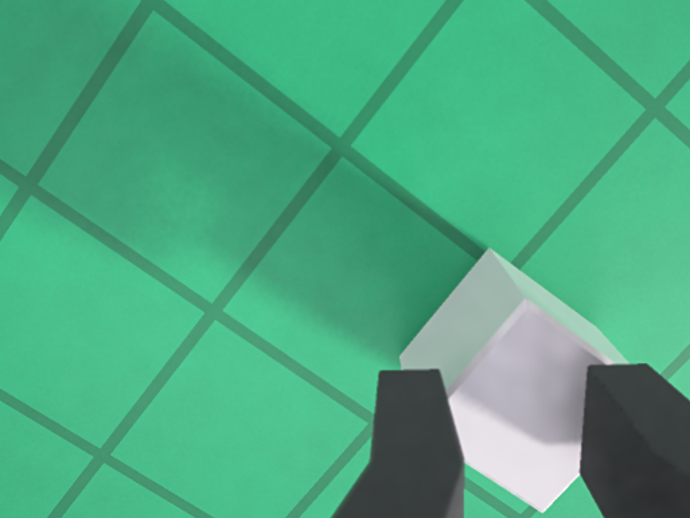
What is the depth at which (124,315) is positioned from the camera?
13.7cm

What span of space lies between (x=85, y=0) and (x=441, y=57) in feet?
0.212

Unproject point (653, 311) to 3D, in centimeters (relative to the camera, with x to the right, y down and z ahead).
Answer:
(6.4, 1.1, 13.7)

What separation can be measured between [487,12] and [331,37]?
29 mm

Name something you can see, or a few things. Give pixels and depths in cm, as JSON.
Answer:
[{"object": "cube", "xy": [513, 377], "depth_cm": 10.9}]

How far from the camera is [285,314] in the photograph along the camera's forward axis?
0.450 ft

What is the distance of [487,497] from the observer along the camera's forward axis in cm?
15.1

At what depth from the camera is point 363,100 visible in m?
0.124

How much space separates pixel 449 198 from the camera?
0.130 meters

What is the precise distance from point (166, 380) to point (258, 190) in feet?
0.150

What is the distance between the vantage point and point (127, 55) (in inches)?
4.78

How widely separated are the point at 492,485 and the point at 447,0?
0.104m

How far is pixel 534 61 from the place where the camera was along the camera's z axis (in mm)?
122

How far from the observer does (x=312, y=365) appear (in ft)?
0.462

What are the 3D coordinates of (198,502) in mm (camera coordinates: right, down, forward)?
(-33, 55, 151)
